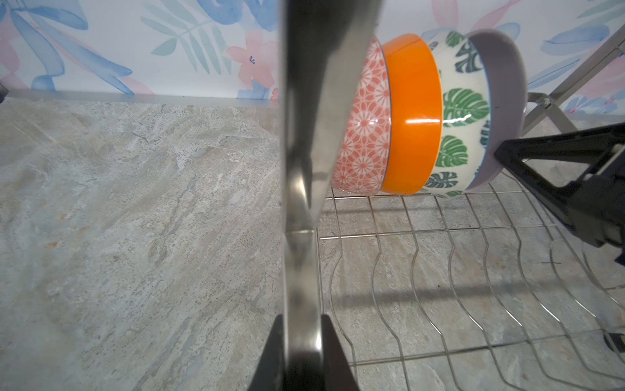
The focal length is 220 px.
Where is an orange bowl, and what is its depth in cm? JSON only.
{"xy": [414, 115], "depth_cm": 13.5}
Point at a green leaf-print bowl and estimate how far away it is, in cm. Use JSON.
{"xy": [463, 108], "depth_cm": 13.3}
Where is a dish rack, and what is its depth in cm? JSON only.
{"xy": [374, 233], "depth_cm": 24.7}
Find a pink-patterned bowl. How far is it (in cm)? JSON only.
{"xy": [363, 135], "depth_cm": 13.9}
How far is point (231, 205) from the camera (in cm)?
25.1
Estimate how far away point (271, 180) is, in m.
0.271
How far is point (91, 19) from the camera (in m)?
0.269
